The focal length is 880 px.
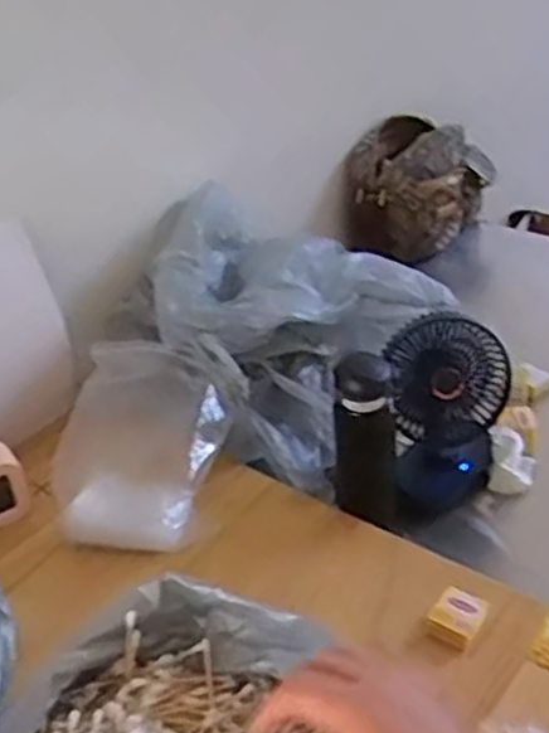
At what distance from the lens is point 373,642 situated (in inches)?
33.48

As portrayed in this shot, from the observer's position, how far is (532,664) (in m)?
0.783

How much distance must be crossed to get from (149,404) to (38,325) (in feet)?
0.575

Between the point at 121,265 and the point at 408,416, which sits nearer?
the point at 408,416

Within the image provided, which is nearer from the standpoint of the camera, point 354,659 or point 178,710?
point 354,659

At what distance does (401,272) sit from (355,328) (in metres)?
0.099

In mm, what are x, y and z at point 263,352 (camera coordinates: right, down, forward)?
(-12, -19, 1119)

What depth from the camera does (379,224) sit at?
1.545 meters

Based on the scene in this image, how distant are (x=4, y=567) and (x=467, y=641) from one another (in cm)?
49.8

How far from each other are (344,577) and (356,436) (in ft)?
0.501

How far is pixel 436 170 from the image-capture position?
1519 millimetres

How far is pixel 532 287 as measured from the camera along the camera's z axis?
155.3cm

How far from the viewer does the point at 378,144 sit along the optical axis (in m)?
1.563

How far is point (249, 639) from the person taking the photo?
67.3 cm

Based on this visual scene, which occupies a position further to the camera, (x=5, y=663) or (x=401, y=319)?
(x=401, y=319)

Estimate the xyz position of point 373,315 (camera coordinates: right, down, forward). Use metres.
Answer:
(0.134, -0.069, 1.187)

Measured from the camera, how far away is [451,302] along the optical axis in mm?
1228

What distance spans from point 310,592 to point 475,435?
28.4 cm

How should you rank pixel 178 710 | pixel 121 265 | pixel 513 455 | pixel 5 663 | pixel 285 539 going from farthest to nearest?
pixel 121 265 → pixel 513 455 → pixel 285 539 → pixel 5 663 → pixel 178 710

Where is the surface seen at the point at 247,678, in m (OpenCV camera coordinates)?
(-0.018, 0.222, 0.667)

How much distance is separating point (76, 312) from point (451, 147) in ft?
2.571

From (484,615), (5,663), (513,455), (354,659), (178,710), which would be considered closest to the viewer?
(354,659)

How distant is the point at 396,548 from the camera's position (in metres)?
0.914
